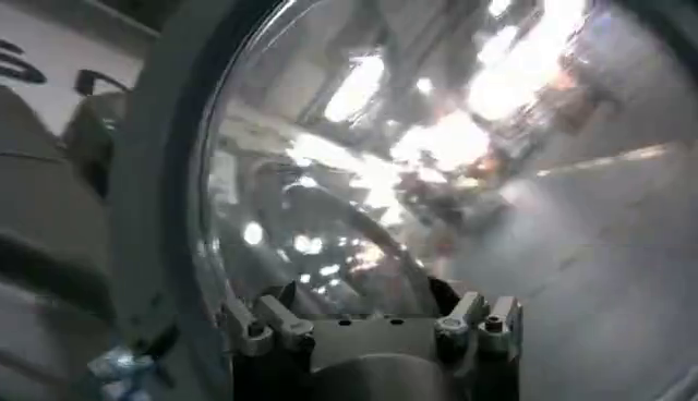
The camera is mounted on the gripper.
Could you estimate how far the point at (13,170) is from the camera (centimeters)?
37.1 cm.
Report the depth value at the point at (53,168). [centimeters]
40.9 cm.
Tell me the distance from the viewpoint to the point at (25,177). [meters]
0.374 m.
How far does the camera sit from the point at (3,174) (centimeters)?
35.9 cm.
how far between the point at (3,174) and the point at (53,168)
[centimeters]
5.2 cm.
